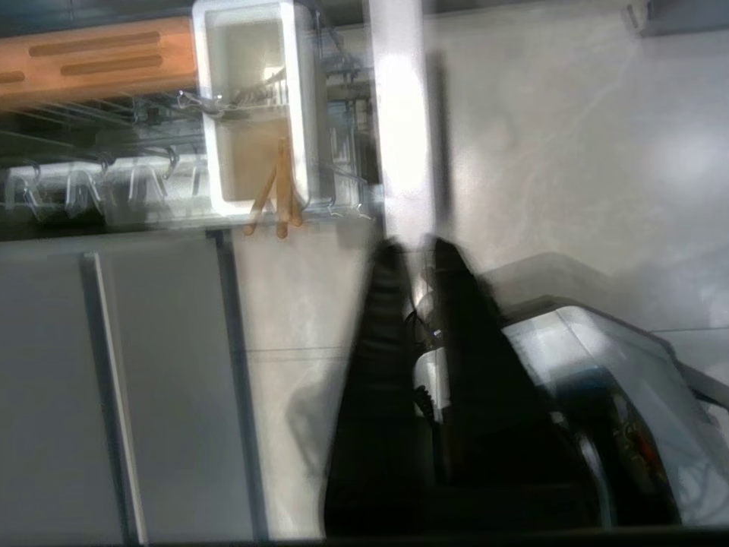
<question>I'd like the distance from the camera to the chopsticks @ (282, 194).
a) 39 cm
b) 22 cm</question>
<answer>a) 39 cm</answer>
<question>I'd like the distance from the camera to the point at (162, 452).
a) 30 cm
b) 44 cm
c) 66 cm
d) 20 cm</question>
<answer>c) 66 cm</answer>
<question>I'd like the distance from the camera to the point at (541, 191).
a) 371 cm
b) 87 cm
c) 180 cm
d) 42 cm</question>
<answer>b) 87 cm</answer>
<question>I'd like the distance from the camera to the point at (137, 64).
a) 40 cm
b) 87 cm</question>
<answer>a) 40 cm</answer>
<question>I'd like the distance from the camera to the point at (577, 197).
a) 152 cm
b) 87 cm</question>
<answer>b) 87 cm</answer>
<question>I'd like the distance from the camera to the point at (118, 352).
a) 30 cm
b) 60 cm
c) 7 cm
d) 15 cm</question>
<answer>b) 60 cm</answer>
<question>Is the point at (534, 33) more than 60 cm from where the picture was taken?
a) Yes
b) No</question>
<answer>a) Yes</answer>
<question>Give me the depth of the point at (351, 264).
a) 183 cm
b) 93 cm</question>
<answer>b) 93 cm</answer>
